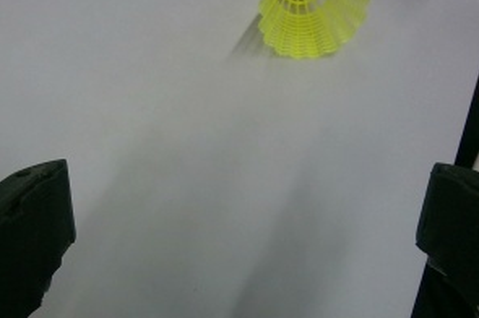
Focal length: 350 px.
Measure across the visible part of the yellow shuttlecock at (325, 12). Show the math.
Actual size ≈ 6.4 cm
Edges: (260, 12), (364, 12)
Apparent size = 364 − 260 = 104 px
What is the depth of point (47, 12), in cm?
26.7
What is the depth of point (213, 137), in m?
0.217
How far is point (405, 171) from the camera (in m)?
0.203
